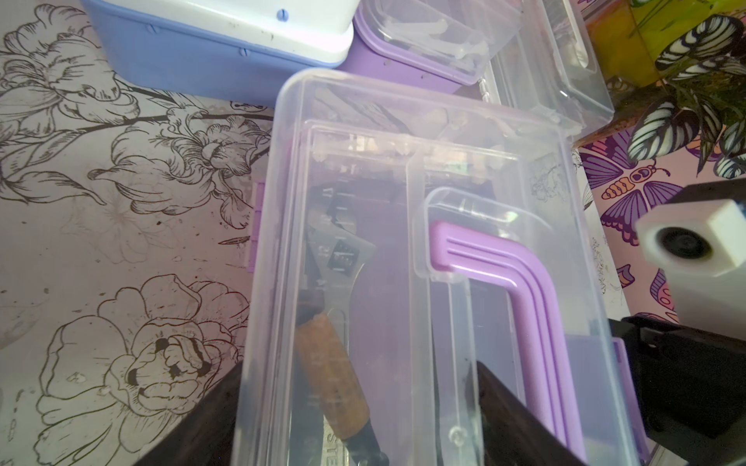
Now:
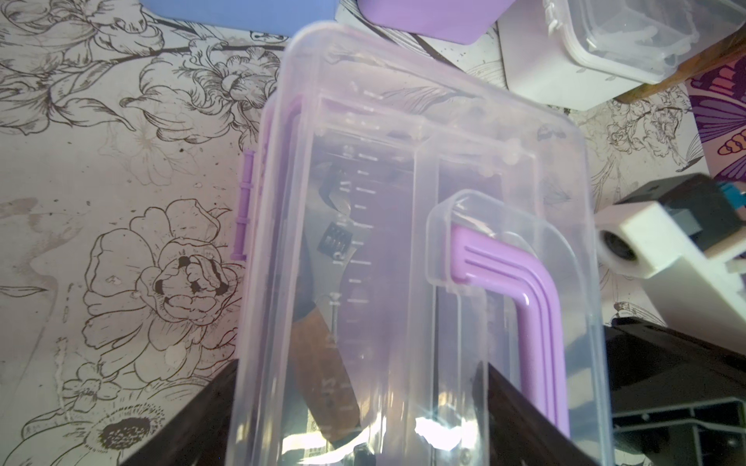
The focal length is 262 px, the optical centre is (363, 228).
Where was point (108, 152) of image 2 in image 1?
[73, 230]
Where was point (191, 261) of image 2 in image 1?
[170, 343]
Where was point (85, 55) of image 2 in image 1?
[47, 124]
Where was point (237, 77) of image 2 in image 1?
[218, 145]
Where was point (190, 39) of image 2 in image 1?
[168, 108]
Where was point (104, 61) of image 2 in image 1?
[70, 130]
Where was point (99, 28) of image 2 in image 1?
[65, 95]
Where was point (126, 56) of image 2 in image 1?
[96, 125]
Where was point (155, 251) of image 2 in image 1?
[128, 336]
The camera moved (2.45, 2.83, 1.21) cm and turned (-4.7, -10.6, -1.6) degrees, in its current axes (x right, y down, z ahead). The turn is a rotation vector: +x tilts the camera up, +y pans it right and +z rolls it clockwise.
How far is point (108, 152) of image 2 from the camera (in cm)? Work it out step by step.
Same point in image 1: (73, 230)
Lens distortion: small
With the camera's turn undone = (73, 230) rotated by (4.7, 10.6, 1.6) degrees = (163, 204)
Disparity in x = 163 − 108 = 55 px
Pixels from centre = 163 − 363 = -200 px
Depth = (focal length × move right − pixels from centre × move ahead) / disparity = (262 × 2.45 − (-200) × 1.21) / 55 = (641.9 − (-242)) / 55 = 883.9 / 55 = 16.1 cm
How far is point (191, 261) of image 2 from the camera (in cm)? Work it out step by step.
Same point in image 1: (170, 343)
Lens distortion: small, but non-square pixels can throw off triangulation
Depth by eye ≈ 17.0 cm
